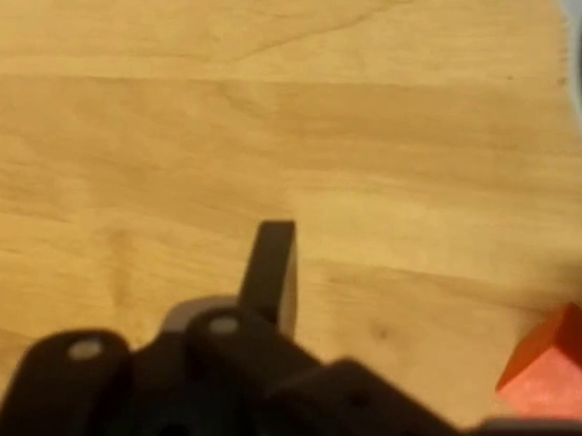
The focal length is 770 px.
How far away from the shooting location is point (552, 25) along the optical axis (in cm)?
23.8

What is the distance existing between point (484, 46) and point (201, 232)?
0.160m

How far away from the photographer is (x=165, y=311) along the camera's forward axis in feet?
1.283

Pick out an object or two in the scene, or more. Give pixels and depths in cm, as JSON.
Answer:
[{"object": "small red cube", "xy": [571, 368], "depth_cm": 25.4}]

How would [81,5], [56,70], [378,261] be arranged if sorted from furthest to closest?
[56,70] > [81,5] > [378,261]

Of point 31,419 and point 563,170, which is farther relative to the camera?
point 563,170

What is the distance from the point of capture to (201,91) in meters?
0.322

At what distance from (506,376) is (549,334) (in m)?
0.023

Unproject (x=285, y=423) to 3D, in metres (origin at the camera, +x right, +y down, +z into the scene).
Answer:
(0.000, 0.024, 0.094)

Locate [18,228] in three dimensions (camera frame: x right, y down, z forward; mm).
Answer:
(-142, 5, 422)

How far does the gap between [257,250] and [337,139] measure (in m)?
0.162

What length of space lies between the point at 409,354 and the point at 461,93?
117mm

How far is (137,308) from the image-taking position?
400 millimetres

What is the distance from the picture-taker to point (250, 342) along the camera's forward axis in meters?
0.113

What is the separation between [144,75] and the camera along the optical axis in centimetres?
33.4

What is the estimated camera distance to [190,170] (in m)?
0.344

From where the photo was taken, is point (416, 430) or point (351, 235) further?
point (351, 235)

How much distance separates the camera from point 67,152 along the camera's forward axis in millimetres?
379
